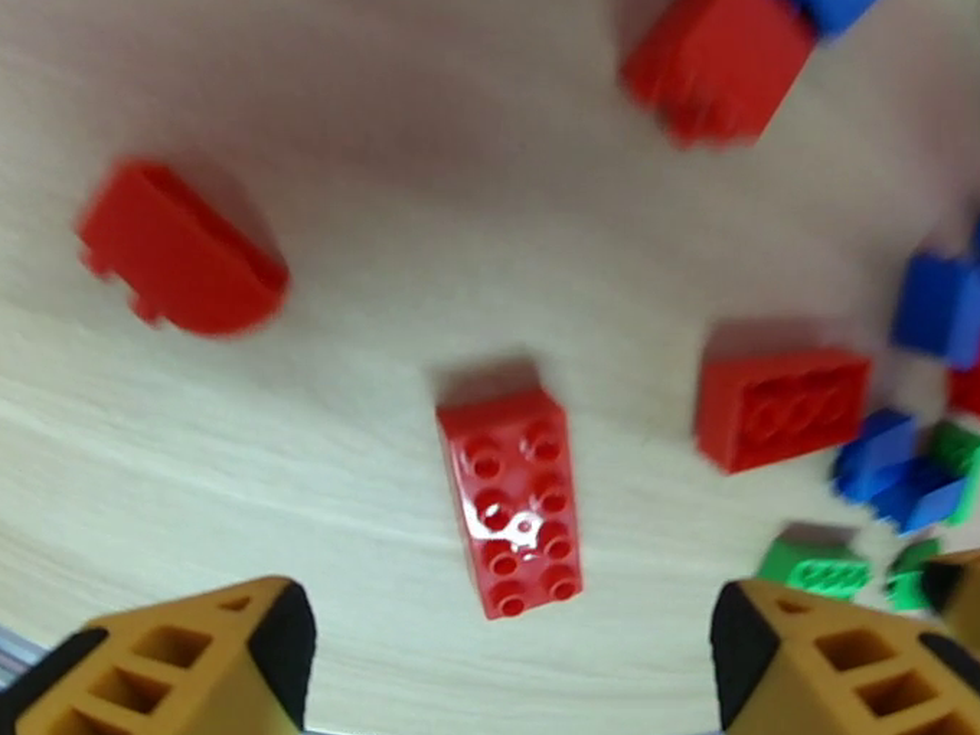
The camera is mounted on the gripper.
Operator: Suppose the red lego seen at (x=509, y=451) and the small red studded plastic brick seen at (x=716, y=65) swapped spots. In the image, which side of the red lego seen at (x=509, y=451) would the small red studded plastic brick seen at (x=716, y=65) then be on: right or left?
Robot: left
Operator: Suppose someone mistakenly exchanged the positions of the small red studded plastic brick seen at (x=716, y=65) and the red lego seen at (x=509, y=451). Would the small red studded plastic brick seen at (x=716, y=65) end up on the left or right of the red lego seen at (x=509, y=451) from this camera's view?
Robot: left
